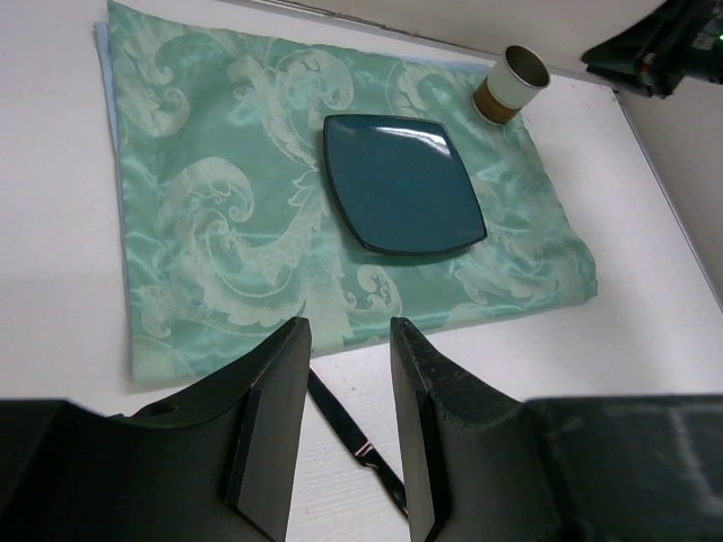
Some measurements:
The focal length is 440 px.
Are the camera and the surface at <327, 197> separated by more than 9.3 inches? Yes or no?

yes

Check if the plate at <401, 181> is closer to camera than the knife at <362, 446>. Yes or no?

no

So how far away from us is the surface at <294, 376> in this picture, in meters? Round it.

0.12 meters

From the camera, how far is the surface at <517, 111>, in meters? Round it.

0.62 meters

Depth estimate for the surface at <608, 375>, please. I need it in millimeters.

536 millimeters

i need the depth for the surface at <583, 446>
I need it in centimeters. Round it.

3 centimeters

